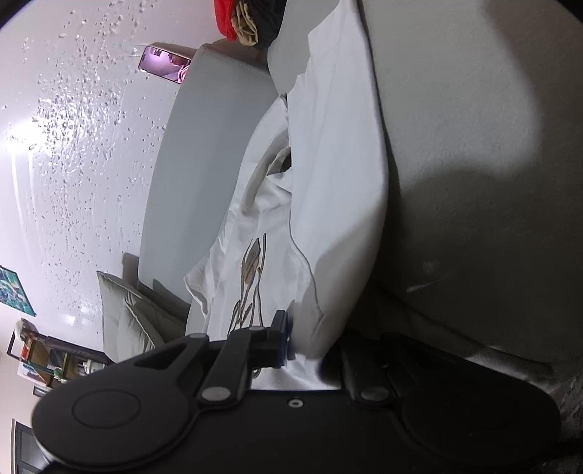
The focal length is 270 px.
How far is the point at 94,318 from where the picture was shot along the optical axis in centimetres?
127.0

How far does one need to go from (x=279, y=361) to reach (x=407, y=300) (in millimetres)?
61

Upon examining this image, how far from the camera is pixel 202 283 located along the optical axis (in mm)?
530

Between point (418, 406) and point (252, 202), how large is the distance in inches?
12.93

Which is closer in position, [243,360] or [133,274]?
[243,360]

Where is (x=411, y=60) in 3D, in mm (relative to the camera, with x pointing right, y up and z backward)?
(40, 65, -69)

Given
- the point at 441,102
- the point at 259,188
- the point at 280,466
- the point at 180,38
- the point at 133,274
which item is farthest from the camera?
the point at 133,274

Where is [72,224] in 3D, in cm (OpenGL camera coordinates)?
(-90.6, 10.3, -81.2)

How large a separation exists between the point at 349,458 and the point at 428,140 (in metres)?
0.09

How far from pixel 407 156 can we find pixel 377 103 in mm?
26

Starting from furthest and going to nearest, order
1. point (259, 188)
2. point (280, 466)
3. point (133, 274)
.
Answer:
point (133, 274), point (259, 188), point (280, 466)

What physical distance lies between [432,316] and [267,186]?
260 millimetres

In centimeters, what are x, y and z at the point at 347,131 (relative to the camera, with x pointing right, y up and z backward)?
(2.3, 5.3, -11.2)

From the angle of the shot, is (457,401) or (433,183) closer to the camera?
(457,401)

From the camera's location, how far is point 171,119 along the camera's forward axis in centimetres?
55.8

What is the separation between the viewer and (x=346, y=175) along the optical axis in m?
0.11

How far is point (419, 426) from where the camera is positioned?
4.3cm

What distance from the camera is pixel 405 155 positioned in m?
0.09

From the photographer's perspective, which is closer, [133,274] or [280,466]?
[280,466]

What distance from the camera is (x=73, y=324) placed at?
1.30 meters

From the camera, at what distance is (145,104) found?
59.5cm

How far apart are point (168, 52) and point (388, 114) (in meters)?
0.70

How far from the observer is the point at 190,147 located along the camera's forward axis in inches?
23.14
